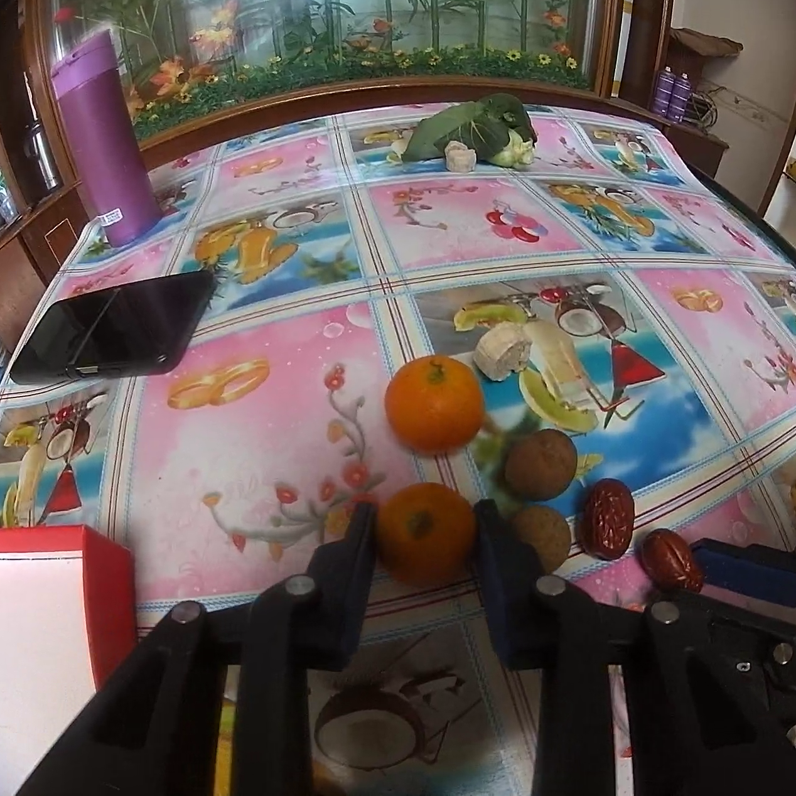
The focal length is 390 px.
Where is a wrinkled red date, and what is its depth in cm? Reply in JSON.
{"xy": [609, 518], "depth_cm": 11.3}
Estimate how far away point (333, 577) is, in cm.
8.3
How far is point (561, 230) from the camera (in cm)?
23.7
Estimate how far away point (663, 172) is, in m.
0.358
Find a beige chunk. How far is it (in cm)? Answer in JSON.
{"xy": [501, 351], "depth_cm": 14.6}
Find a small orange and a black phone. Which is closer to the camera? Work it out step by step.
Small orange: at (425, 535), depth ~ 10.1 cm
Black phone: at (108, 332), depth ~ 16.9 cm
Compare the depths: 10.1 < 16.9
Answer: small orange
